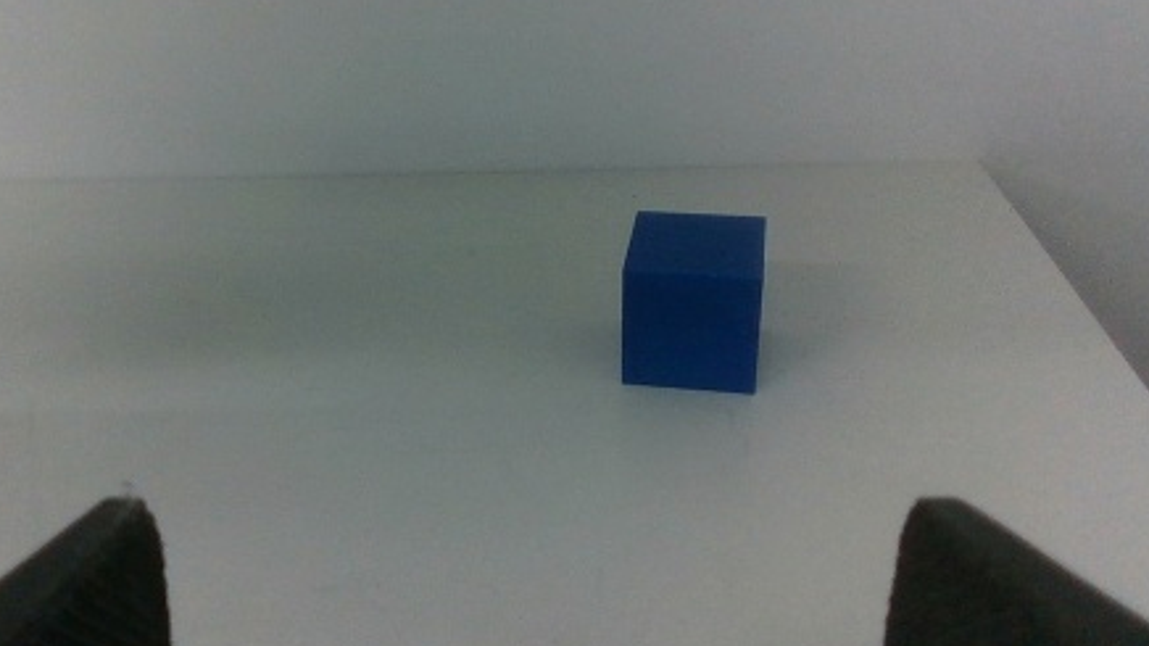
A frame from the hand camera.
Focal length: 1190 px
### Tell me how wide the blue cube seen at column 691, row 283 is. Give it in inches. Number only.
1.9

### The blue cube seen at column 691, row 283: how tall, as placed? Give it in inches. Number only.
2.0

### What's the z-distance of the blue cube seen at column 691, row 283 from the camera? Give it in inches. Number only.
16.9

